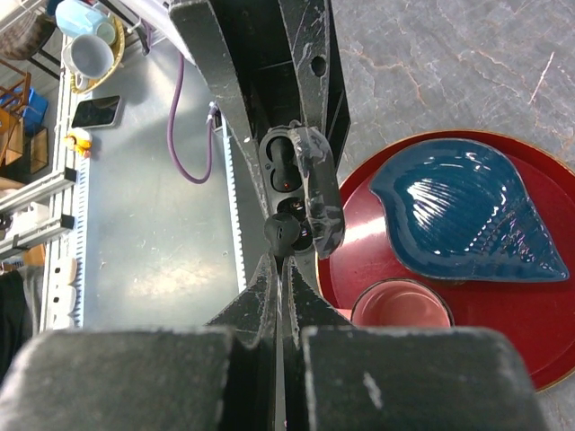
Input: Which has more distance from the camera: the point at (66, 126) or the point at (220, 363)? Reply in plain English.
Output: Ranking the point at (220, 363) and the point at (66, 126) by depth, the farther comes out as the point at (66, 126).
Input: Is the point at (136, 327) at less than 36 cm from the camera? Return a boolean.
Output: false
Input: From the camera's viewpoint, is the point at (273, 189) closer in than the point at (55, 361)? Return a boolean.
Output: false
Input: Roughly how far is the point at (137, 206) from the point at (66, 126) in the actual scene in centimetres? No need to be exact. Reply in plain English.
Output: The Euclidean distance from the point at (137, 206) to the point at (66, 126) measures 35 cm.
